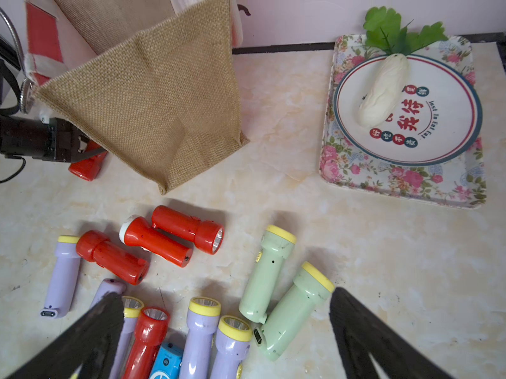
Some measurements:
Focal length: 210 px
to point at the white radish how must the gripper move in left right and up down
Report lengths in meters. Reply in plain English.
Answer:
0.240 meters to the right and 0.054 meters up, roughly.
Relative to the gripper, how far over to the left or right is the floral tray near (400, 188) (meters)? Reply in plain English.
Answer:
Roughly 0.267 meters to the right for the floral tray.
how far forward must the claw go to be level with the floral tray
Report lengths in meters. Reply in plain English.
Answer:
0.230 meters or so.
From where this photo was taken, how far away is the white radish (meters)? Reply in plain English.
Answer:
It's about 0.326 meters away.
